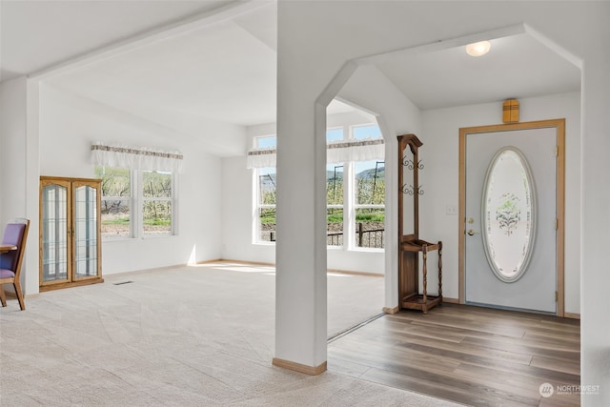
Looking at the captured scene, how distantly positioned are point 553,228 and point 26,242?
5.76 metres

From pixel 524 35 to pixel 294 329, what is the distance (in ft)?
9.14

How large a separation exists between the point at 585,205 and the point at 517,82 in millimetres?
2444

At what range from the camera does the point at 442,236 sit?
16.3 ft

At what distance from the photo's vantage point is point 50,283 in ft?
18.0

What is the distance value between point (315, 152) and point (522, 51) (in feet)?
6.78

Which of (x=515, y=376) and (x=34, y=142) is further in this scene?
(x=34, y=142)

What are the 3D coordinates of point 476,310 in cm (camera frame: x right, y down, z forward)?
(186, 116, 455)

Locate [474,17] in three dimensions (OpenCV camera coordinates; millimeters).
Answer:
(904, -993, 2240)

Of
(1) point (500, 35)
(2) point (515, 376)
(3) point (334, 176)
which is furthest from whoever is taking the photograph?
(3) point (334, 176)

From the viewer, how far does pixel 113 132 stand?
6625 millimetres

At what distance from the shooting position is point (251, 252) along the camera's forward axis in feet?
27.0

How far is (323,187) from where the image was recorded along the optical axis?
115 inches

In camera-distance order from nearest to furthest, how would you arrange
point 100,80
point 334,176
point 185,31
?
point 185,31
point 100,80
point 334,176

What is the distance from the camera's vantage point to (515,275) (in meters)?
4.52

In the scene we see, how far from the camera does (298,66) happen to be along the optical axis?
289 cm

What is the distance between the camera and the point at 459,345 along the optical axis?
3389 millimetres

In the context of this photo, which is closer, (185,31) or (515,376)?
(515,376)

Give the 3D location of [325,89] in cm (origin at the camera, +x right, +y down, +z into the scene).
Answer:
(14, -76, 279)

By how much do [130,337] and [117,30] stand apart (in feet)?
9.00

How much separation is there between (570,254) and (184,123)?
577 centimetres

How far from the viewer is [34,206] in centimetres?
511
